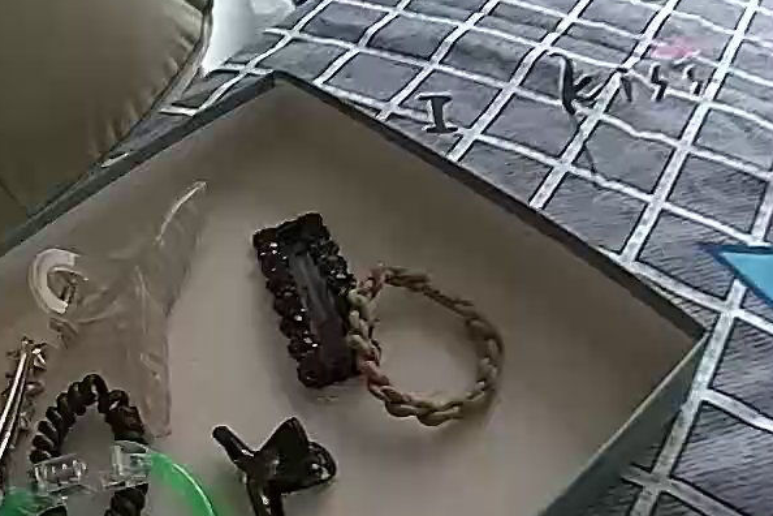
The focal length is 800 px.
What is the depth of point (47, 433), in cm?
25.4
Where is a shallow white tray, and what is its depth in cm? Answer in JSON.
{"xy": [420, 511], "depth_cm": 23.1}
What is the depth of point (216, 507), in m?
0.24
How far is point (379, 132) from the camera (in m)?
0.29
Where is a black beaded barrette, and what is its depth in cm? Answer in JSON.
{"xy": [305, 270], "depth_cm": 28.6}
